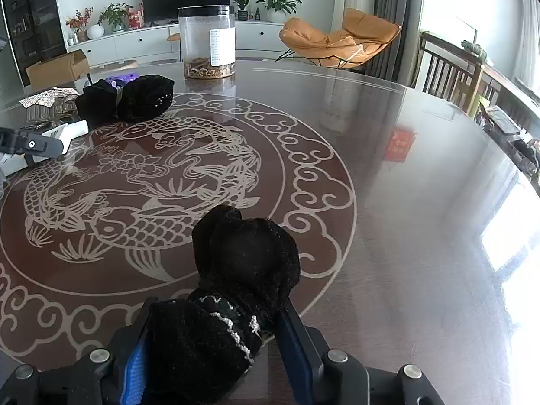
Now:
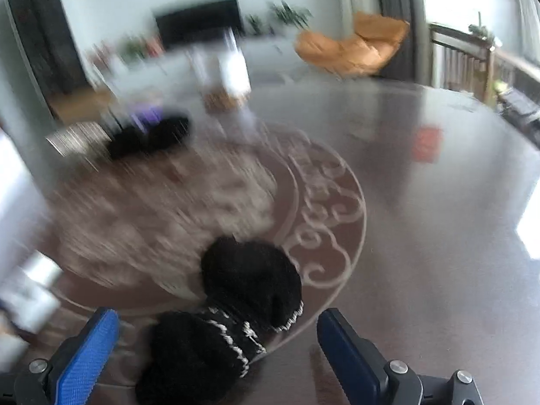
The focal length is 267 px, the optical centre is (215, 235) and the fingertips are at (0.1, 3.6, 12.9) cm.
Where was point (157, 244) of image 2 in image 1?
[129, 217]
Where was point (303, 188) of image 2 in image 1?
[291, 171]
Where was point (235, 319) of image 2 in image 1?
[241, 311]
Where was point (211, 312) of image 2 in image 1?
[214, 302]
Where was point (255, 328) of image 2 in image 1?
[261, 323]
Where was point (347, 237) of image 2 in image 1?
[338, 226]
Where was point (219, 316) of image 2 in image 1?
[222, 307]
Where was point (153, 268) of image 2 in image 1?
[124, 244]
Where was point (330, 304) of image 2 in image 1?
[320, 297]
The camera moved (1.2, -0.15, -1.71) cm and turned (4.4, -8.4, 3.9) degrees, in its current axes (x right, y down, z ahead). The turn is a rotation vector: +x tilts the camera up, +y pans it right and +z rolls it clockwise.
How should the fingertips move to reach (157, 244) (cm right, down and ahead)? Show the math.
In image 1: (129, 217)
Lens distortion: too large to triangulate
Depth by eye ≈ 19.5 cm
Right of the camera = (x − centre x) × depth ÷ focal length = (157 − 215) × 19.5 ÷ 267 = -4.2 cm
Down from the camera = (y − centre y) × depth ÷ focal length = (244 − 235) × 19.5 ÷ 267 = 0.7 cm
Offset = (right, down, depth) − fingertips = (-4.2, 0.7, 19.5) − (0.1, 3.6, 12.9) = (-4.3, -2.9, 6.6) cm
Is that point where the fingertips would close? no
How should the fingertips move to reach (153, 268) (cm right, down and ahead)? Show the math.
In image 1: (124, 244)
Lens distortion: too large to triangulate
Depth by eye ≈ 17.9 cm
Right of the camera = (x − centre x) × depth ÷ focal length = (153 − 215) × 17.9 ÷ 267 = -4.2 cm
Down from the camera = (y − centre y) × depth ÷ focal length = (268 − 235) × 17.9 ÷ 267 = 2.2 cm
Offset = (right, down, depth) − fingertips = (-4.2, 2.2, 17.9) − (0.1, 3.6, 12.9) = (-4.3, -1.4, 5.0) cm
Is that point where the fingertips would close? no
